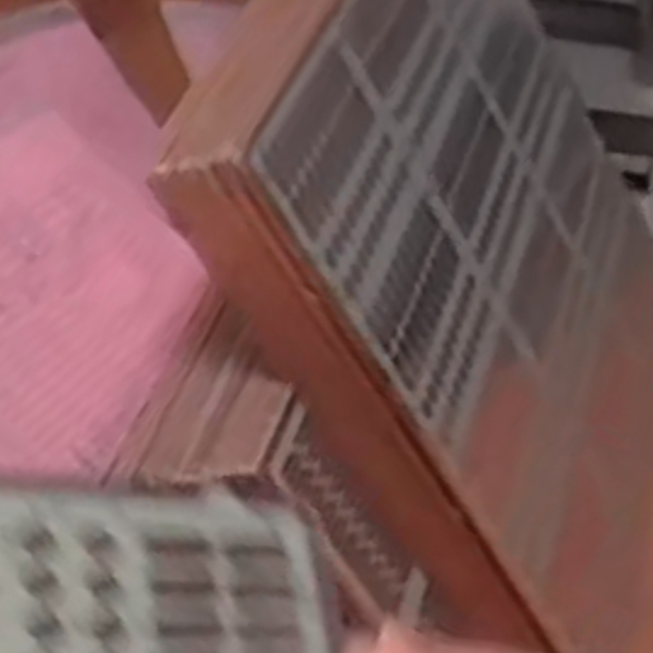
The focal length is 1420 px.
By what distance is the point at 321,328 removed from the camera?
62.8 cm

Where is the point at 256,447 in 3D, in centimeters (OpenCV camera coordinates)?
(-3.1, 5.3, 62.0)

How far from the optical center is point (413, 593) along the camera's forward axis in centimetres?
69.8

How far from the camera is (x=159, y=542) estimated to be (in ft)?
1.227

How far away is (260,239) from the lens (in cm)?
60.3

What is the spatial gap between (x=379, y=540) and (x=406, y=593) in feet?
0.113

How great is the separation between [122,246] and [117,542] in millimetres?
366

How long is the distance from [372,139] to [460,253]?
9.2 centimetres

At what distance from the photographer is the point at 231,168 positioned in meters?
0.584

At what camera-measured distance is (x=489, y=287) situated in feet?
2.517

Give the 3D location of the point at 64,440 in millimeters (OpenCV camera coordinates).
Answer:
(-116, 50, 622)

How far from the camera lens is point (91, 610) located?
35.2 cm

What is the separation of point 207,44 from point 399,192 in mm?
118

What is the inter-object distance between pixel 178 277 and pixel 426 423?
14.8 cm

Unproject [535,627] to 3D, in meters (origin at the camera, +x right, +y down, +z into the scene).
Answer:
(0.106, 0.153, 0.713)

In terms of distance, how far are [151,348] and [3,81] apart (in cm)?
15.6

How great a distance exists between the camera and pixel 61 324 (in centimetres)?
66.4

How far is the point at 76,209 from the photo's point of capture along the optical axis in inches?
27.87
